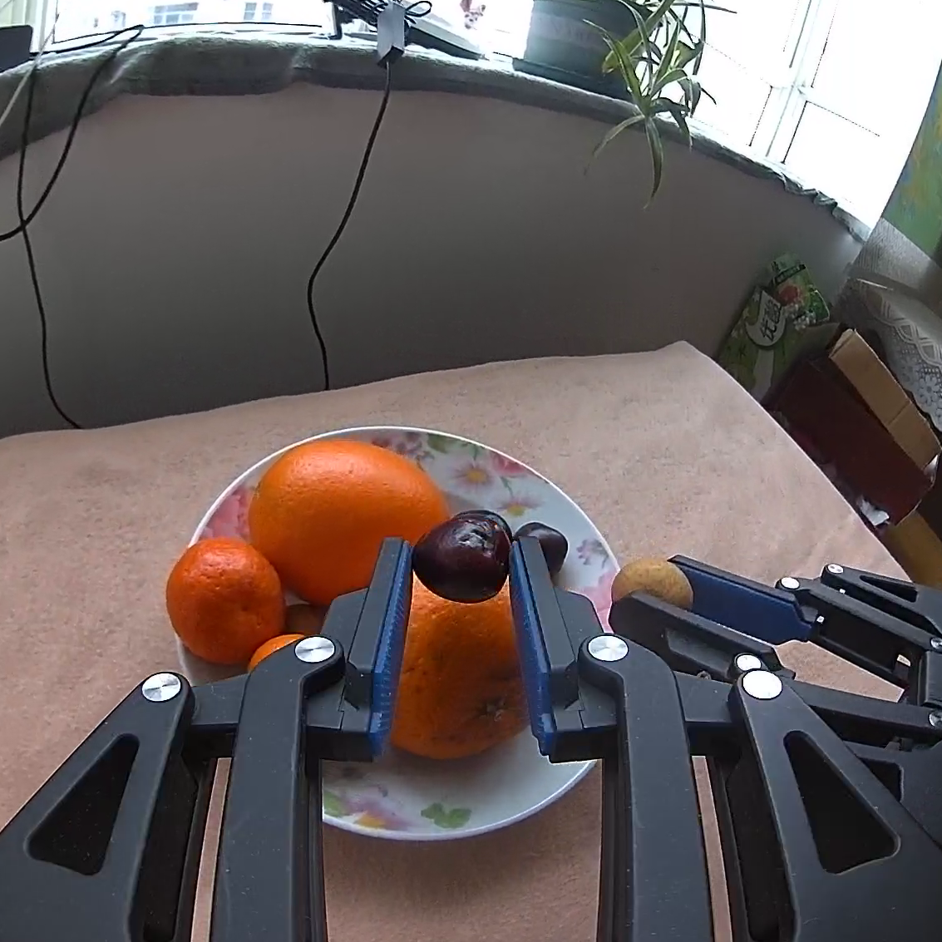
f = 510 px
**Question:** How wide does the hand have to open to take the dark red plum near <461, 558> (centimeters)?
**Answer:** 2.3 cm

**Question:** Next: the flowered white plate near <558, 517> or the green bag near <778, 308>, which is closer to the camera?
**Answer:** The flowered white plate

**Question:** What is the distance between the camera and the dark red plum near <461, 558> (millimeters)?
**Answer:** 114 mm

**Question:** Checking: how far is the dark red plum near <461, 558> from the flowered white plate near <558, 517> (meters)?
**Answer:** 0.126 m

